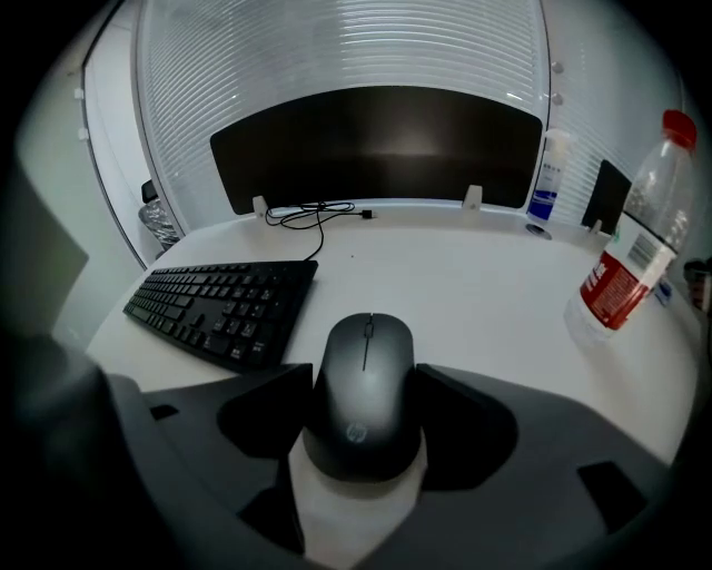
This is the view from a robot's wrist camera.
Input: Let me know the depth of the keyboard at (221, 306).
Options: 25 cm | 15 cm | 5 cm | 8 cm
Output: 15 cm
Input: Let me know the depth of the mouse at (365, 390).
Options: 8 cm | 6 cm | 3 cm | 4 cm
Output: 8 cm
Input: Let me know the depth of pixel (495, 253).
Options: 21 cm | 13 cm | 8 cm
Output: 21 cm
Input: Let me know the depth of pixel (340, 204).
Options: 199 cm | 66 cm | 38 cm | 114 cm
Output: 38 cm
